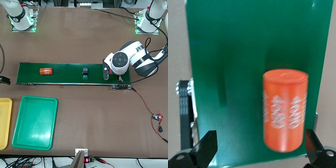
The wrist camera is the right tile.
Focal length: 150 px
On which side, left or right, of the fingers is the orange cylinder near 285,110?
Right, judging by the image.
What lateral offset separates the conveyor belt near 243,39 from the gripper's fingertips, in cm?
1.9 centimeters left.
